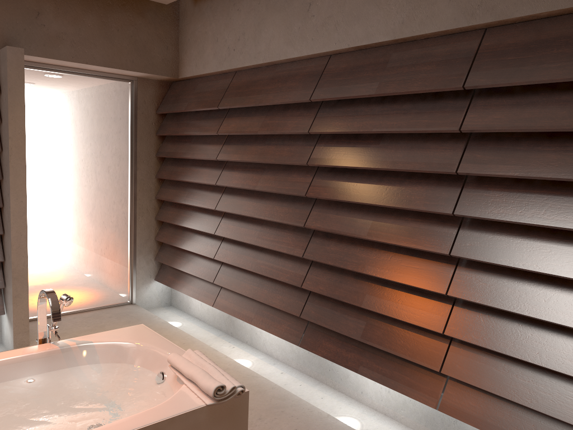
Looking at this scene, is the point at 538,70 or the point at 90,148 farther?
the point at 90,148

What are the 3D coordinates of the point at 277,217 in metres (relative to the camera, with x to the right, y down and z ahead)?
(-0.06, 0.02, 3.22)

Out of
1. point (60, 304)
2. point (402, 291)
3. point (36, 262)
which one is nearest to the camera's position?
point (60, 304)

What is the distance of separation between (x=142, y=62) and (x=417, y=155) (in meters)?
2.56

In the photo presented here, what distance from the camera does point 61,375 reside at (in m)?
2.10

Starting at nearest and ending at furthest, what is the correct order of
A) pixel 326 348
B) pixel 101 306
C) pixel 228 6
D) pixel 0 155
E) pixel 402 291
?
pixel 402 291, pixel 326 348, pixel 0 155, pixel 228 6, pixel 101 306

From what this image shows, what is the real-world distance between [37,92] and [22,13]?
59 centimetres

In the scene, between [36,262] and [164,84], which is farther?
[164,84]

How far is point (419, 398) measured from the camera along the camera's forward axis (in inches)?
96.9

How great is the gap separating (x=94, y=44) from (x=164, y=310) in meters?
2.33

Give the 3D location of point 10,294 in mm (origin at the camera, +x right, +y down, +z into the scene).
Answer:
(-1880, 539, 3379)

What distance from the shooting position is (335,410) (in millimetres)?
2878

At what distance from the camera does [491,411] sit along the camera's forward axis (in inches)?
87.6

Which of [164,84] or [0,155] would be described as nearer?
[0,155]

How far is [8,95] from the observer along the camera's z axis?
319cm

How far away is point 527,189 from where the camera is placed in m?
2.09

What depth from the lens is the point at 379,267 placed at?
8.65 ft

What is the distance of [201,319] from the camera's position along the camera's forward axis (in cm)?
432

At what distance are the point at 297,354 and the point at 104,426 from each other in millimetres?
1952

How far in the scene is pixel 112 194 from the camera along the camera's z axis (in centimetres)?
425

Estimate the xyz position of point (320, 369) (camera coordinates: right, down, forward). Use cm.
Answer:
(22, 100, 323)

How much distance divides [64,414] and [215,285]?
216 cm

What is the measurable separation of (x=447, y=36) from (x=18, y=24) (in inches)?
111
